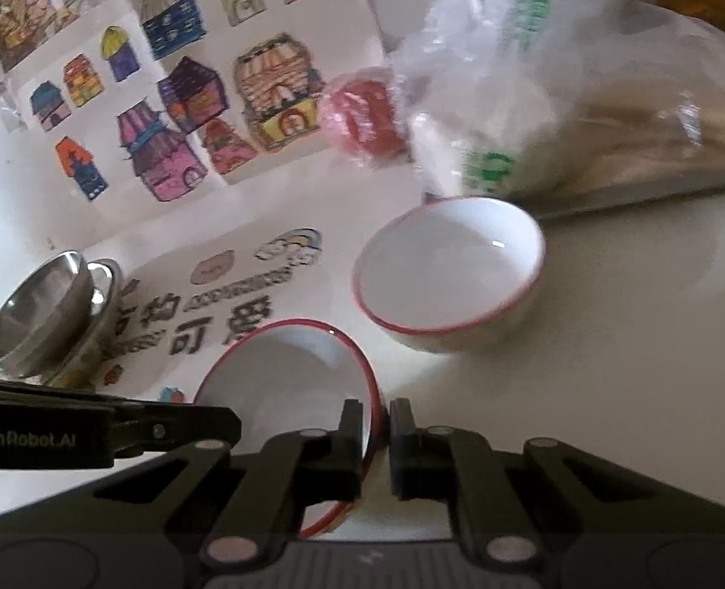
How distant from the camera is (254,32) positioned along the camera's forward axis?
35.8 cm

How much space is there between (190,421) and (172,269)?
0.815ft

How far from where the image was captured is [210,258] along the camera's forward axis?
0.369 meters

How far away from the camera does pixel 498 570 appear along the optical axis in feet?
0.167

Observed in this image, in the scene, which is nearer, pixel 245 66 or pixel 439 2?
pixel 439 2

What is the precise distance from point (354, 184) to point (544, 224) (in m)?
0.163

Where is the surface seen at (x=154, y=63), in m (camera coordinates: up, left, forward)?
(0.210, 0.190, 0.366)

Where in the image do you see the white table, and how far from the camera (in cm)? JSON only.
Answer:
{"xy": [656, 364], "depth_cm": 17.0}

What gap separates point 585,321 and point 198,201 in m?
0.388

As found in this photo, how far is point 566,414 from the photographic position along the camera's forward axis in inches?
6.81

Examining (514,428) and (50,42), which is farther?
(50,42)

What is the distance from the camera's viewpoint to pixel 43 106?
384 mm

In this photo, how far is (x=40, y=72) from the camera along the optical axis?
0.359 meters

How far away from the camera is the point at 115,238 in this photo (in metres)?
0.488

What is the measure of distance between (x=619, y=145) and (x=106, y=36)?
42.4 cm

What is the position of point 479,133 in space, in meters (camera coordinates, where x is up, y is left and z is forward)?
(0.080, -0.058, 0.223)

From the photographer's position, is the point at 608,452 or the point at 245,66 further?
the point at 245,66

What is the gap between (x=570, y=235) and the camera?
236mm
